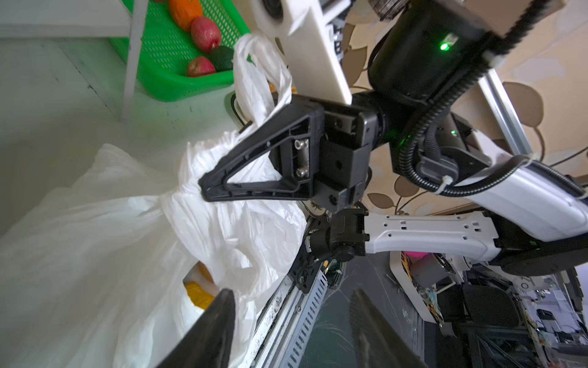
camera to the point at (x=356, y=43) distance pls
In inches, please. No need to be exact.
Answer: 21 in
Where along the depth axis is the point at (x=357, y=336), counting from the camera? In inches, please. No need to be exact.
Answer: 3 in
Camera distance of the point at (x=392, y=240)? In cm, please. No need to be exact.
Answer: 36 cm
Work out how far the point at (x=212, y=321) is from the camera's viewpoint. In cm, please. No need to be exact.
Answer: 7 cm
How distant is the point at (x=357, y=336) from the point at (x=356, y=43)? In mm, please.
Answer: 606 mm
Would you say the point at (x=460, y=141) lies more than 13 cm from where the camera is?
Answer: yes
